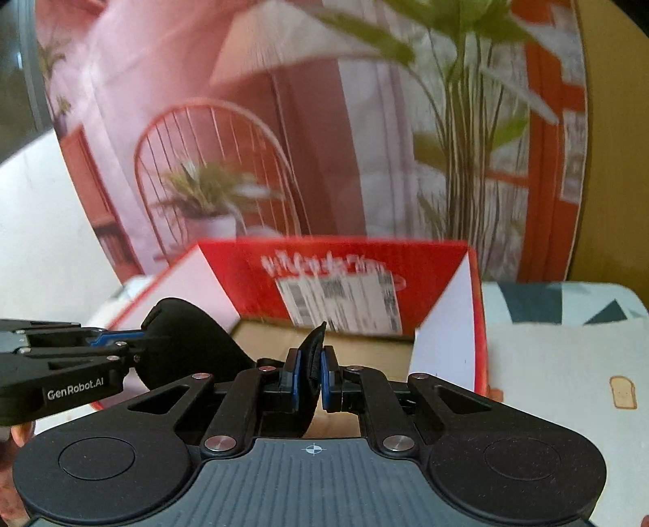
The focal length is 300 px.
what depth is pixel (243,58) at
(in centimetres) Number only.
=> 39.2
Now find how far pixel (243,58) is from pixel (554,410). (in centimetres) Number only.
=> 63.5
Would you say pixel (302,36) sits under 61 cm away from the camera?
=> Yes
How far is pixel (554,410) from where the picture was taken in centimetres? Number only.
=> 20.2
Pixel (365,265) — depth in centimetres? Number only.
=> 28.4
